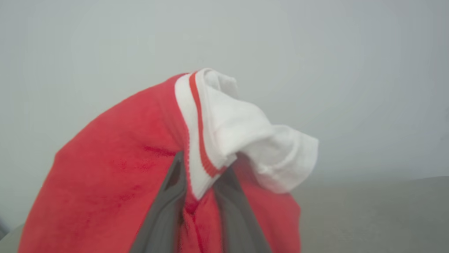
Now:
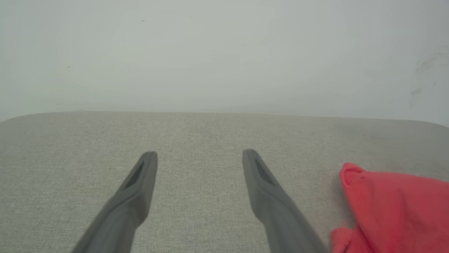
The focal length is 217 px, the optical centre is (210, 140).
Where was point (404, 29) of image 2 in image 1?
[431, 81]
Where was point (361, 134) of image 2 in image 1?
[410, 223]
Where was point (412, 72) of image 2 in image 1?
[441, 121]
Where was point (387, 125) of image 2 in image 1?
[432, 201]
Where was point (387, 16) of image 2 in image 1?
[413, 72]
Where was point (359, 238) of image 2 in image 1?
out of view
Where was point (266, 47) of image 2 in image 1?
[287, 116]
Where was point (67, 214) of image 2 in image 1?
out of view
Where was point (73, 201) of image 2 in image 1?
out of view
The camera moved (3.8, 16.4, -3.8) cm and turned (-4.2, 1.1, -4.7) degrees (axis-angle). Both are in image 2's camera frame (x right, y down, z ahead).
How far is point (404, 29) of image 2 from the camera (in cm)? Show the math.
In image 1: (431, 81)
Lens distortion: too large to triangulate
Depth by eye ≈ 57.2 cm
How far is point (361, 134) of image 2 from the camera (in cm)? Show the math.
In image 1: (410, 223)
Lens distortion: too large to triangulate
Depth by eye ≈ 42.9 cm
